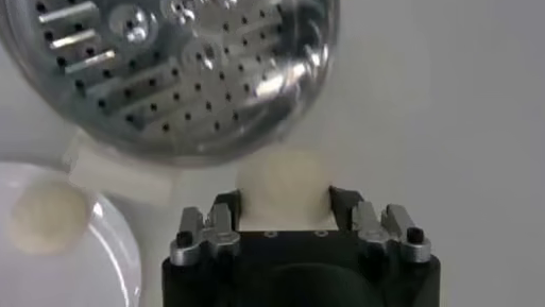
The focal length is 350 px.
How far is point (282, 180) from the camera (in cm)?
23.5
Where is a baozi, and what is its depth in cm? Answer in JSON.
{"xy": [286, 189], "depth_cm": 23.4}
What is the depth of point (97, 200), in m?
0.426
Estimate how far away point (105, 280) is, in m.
0.448
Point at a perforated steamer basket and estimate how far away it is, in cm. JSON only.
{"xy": [158, 23], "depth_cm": 33.9}
